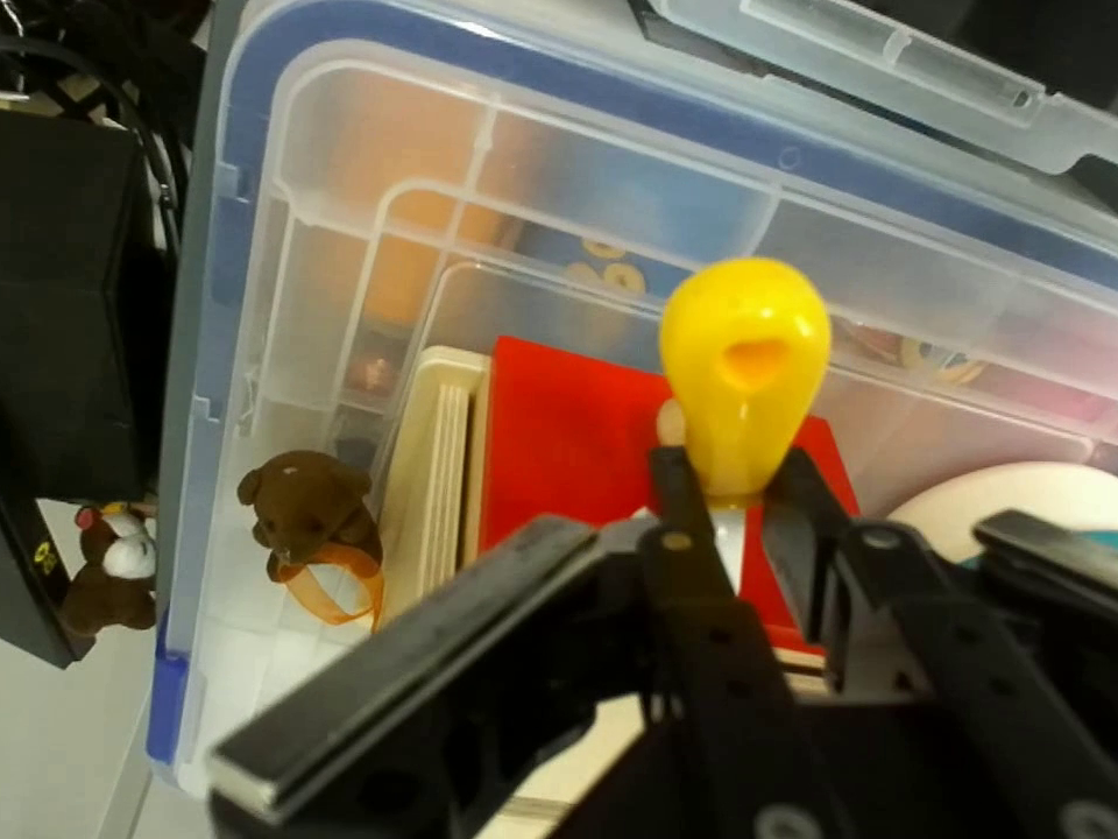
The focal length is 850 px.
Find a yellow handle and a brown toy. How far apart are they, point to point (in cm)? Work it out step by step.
Yellow handle: pixel (745, 324), depth ≈ 14.0 cm
Brown toy: pixel (108, 598), depth ≈ 47.9 cm
Offset in the image plane ≈ 31.6 cm
Depth offset = 47.9 − 14.0 = 33.9 cm
Distance = √(offset in the image plane² + depth offset²) = √(31.6² + 33.9²) = 46.3 cm
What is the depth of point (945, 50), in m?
0.283
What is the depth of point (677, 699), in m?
0.089
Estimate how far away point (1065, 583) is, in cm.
11.6
